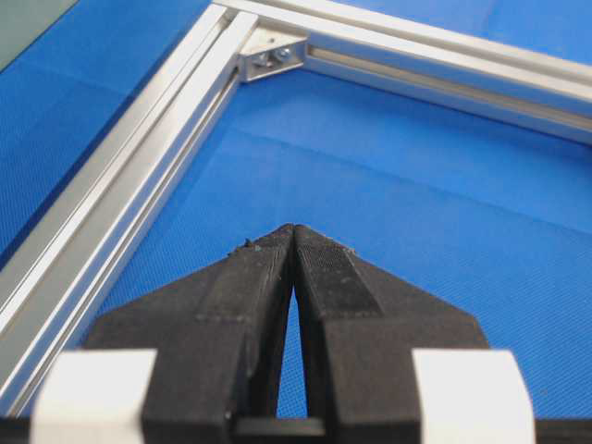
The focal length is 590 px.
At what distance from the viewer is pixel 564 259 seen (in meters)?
0.273

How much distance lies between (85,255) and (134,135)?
6.9cm

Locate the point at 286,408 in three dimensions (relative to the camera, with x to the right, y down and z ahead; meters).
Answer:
(0.000, 0.072, 0.222)

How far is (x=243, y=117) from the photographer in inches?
12.60

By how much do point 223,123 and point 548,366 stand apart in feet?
0.641

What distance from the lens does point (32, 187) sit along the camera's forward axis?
0.283 meters

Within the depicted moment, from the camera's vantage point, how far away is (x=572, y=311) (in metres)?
0.256

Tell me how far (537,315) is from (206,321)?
215mm

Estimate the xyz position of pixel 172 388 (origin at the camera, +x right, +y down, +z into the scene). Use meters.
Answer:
(-0.013, 0.019, 0.066)

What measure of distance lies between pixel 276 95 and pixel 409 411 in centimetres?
28.5

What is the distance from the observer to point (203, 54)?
316 millimetres

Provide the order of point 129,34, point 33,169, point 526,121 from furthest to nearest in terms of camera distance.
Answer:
point 129,34 > point 526,121 > point 33,169

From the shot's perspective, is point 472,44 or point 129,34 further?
point 129,34

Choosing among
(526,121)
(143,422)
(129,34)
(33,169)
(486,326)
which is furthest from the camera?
(129,34)

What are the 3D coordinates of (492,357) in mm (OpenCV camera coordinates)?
(24, 16, 69)

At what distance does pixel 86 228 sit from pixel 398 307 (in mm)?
187

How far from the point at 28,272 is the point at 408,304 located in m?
0.182

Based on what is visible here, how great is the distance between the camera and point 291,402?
22.3cm

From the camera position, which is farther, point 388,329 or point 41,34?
point 41,34

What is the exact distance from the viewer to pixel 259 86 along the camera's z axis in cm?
33.6

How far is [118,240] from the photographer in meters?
0.248

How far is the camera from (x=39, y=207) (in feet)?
0.902

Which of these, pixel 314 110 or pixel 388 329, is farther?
pixel 314 110
